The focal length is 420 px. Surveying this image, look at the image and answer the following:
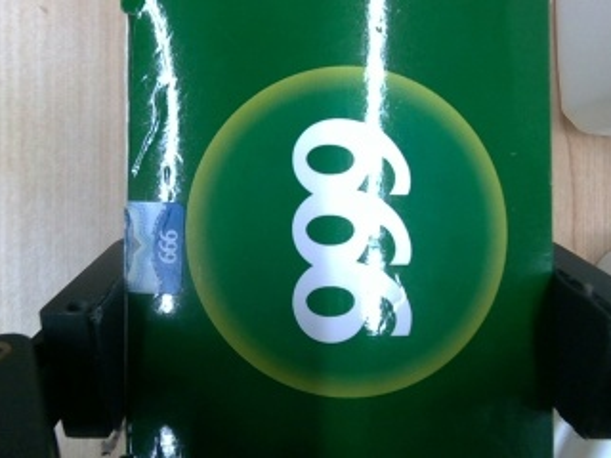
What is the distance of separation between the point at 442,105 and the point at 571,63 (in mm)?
114

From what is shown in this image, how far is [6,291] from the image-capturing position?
0.445 ft

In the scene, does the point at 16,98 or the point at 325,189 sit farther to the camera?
the point at 16,98

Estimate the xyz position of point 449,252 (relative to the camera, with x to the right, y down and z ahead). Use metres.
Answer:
(0.022, 0.004, 0.063)

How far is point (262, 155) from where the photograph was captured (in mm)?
61

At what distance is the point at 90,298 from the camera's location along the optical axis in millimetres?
64

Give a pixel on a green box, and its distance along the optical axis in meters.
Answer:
(340, 229), 0.061 meters

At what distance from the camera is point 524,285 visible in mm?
65

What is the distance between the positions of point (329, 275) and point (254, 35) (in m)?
0.037

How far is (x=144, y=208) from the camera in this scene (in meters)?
0.059

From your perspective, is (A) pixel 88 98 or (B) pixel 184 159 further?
(A) pixel 88 98

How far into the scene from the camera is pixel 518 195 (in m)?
0.065

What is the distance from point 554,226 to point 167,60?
150 mm

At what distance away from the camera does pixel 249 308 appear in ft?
0.197

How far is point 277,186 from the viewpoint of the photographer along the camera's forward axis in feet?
0.200

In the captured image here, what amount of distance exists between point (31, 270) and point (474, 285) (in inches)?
5.48

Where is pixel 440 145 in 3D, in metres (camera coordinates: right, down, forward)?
(0.020, -0.013, 0.063)
